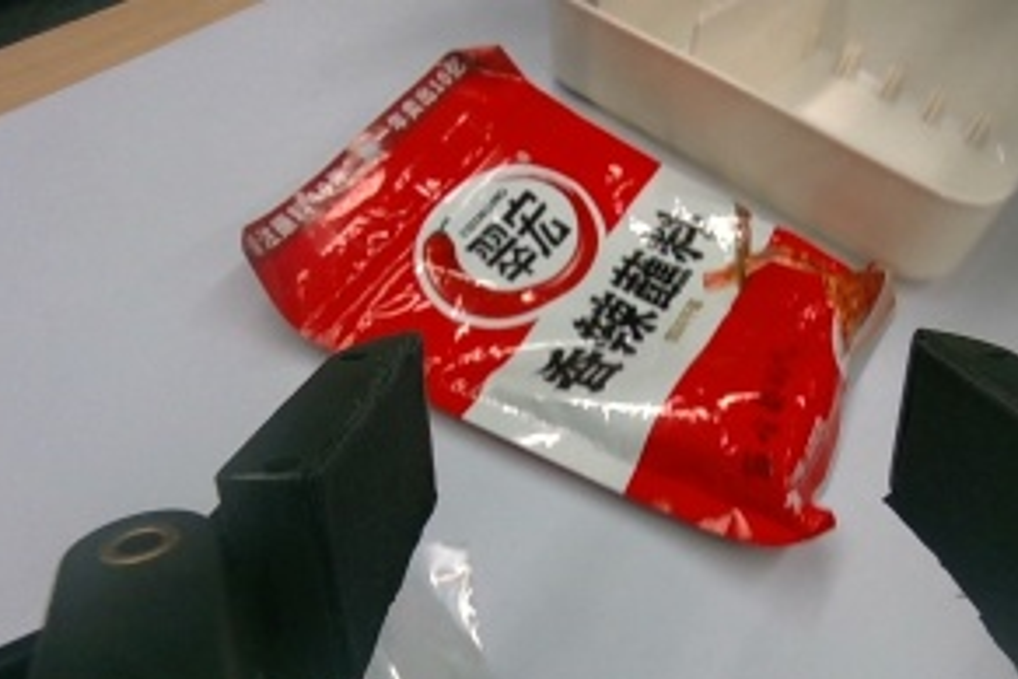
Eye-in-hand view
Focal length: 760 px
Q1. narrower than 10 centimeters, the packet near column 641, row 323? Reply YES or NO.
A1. NO.

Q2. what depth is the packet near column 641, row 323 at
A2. Roughly 27.9 centimeters.

